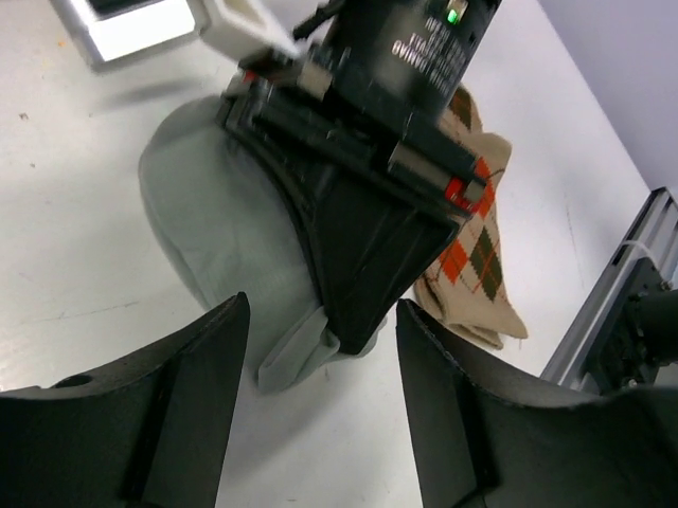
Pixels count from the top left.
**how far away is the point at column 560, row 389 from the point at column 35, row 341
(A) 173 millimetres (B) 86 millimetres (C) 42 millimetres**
(A) 173 millimetres

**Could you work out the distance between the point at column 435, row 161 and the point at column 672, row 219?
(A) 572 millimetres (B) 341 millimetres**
(A) 572 millimetres

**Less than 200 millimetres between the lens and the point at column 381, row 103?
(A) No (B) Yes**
(B) Yes

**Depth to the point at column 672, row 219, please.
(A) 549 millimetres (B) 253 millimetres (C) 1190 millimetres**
(A) 549 millimetres

